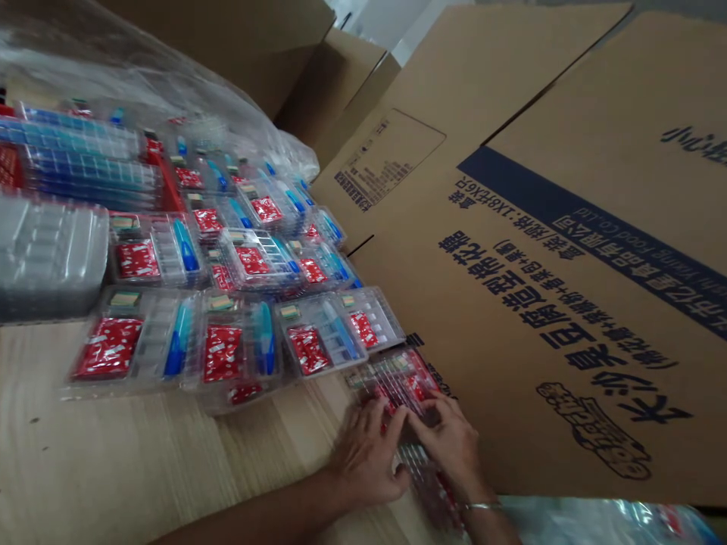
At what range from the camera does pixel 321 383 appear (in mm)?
411

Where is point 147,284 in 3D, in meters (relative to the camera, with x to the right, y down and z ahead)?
(-0.283, 0.021, 0.277)

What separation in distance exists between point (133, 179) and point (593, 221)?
0.66 metres

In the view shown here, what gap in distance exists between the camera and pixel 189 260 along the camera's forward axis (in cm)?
31.1

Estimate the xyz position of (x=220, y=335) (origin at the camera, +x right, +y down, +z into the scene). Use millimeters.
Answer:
(-169, 99, 261)

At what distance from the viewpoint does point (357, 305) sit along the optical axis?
0.46m

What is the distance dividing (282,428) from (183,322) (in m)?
0.24

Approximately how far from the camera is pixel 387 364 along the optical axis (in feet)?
1.45

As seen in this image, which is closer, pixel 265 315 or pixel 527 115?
pixel 265 315

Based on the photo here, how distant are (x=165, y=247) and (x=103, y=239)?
91 mm

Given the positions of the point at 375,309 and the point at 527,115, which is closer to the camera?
the point at 375,309

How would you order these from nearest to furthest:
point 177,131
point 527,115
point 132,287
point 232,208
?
point 132,287
point 232,208
point 177,131
point 527,115

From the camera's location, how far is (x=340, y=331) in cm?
37.5

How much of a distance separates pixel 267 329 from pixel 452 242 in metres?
0.38

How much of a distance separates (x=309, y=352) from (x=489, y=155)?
20.17 inches

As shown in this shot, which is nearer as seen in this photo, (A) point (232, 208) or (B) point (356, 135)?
(A) point (232, 208)

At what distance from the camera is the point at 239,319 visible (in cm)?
30.5

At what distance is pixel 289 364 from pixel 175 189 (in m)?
0.47

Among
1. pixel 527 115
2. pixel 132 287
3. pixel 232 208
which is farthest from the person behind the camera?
pixel 527 115

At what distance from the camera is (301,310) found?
1.250 ft

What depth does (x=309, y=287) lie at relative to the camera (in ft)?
1.44

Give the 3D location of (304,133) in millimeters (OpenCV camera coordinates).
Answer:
(-226, -697, 888)

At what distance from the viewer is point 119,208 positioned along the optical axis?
0.32 meters
